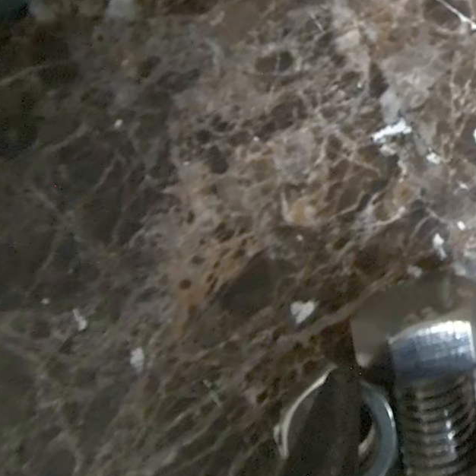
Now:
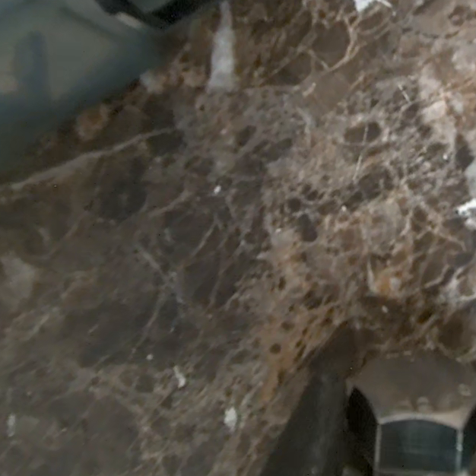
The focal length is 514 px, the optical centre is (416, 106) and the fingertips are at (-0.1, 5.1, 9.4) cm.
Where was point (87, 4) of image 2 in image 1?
out of view
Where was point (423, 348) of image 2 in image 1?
[340, 274]
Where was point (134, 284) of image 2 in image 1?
[26, 225]
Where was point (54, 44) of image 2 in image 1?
out of view
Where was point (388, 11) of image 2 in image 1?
out of view
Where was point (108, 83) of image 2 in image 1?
out of view
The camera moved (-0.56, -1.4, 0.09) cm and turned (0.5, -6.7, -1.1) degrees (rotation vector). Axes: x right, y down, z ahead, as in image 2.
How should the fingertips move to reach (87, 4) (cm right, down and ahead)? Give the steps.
In image 1: out of view, so can't triangulate
Depth by eye ≈ 7.6 cm
Right of the camera = (x − centre x) × depth ÷ focal length = (87 − 416) × 7.6 ÷ 514 = -4.9 cm
Down from the camera = (y − centre y) × depth ÷ focal length = (4 − 106) × 7.6 ÷ 514 = -1.5 cm
From the fingertips = (right, down, depth) − fingertips = (-4.9, -1.5, 7.6) − (-0.1, 5.1, 9.4) = (-4.8, -6.6, -1.8) cm
If I closed now, would that point be between the fingertips? no
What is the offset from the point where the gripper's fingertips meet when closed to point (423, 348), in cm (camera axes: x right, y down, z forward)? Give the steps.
In image 1: (340, 274)
Lens distortion: small
Corrected for the turn = (340, 274) rotated by (-0.5, 6.7, 1.1) degrees = (397, 276)
Parallax in y = 276 − 348 = -72 px
Pixels from centre = 276 − 106 = 170 px
Depth = (focal length × move down − pixels from centre × move ahead) ÷ parallax = (514 × (-1.4) − 170 × 0.09) ÷ (-72) = (-719.6 − 15.3) ÷ (-72) = -734.9 ÷ (-72) = 10.2 cm
Right of the camera ≈ 0.1 cm
Down from the camera ≈ 4.5 cm
From the fingertips = (right, down, depth) − fingertips = (0.1, 4.5, 10.2) − (-0.1, 5.1, 9.4) = (0.2, -0.6, 0.8) cm
If I closed now, would that point be between the fingertips? maybe
